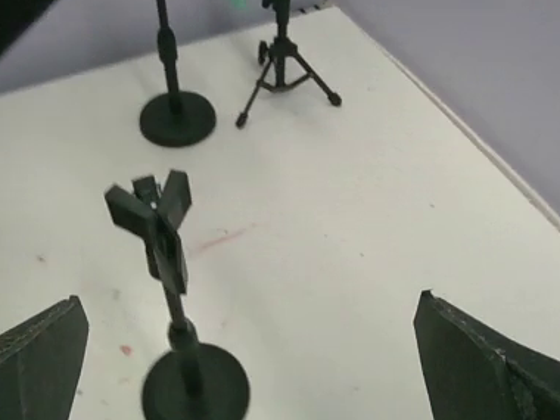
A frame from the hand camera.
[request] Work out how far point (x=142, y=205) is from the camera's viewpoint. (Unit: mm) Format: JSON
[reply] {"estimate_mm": 340}
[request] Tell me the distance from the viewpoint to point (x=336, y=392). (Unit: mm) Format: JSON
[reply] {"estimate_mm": 590}
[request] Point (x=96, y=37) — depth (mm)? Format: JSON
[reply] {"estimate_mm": 925}
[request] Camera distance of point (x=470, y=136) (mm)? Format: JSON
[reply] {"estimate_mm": 843}
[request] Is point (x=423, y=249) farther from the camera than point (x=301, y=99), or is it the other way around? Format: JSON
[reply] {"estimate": "point (x=301, y=99)"}
